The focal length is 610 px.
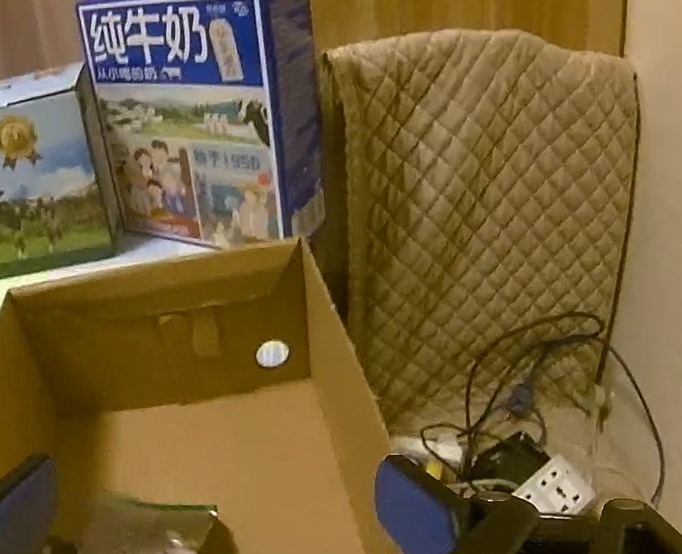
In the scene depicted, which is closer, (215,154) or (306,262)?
(306,262)

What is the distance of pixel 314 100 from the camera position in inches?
24.03

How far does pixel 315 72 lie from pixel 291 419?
1.130 ft

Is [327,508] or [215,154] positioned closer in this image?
[327,508]

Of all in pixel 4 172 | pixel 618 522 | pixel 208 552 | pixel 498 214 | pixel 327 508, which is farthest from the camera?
pixel 498 214

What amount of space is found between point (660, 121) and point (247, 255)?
1.902 ft

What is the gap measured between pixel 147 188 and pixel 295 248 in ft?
0.975

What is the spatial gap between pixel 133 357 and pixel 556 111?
1.841 ft

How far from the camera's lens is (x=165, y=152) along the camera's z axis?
2.002ft

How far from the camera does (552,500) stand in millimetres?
654

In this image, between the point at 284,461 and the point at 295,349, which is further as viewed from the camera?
the point at 295,349

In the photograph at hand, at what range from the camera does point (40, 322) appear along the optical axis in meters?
0.395

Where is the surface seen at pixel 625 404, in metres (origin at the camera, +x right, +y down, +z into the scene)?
(0.422, 0.174, 0.827)

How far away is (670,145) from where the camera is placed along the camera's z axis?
0.684 m

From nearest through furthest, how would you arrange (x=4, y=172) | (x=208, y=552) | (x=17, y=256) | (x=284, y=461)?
(x=208, y=552) → (x=284, y=461) → (x=4, y=172) → (x=17, y=256)

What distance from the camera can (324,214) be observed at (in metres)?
0.676

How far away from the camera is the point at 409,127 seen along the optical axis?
2.245ft

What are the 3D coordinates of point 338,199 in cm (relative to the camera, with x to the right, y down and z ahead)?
(-0.1, -8.8, 70.3)

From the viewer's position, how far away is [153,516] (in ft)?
1.074

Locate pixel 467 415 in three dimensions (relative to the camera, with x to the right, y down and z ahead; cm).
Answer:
(18.0, 18.7, 83.6)

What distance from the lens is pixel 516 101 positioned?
27.26 inches

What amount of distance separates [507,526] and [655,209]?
2.526 feet

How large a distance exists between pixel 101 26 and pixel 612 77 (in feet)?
1.962
